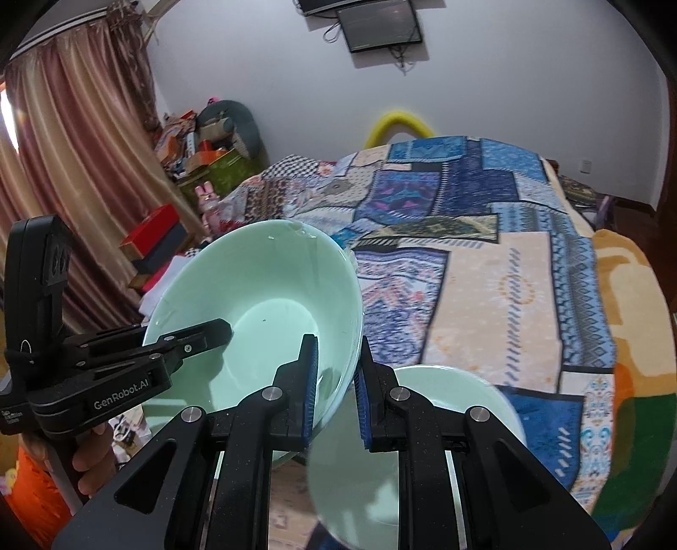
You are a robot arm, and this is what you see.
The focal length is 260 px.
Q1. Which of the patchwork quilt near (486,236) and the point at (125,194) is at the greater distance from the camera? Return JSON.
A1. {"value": "point at (125,194)"}

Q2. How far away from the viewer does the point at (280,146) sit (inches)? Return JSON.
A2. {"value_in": 63.5}

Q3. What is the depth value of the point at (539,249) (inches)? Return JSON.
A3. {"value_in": 12.0}

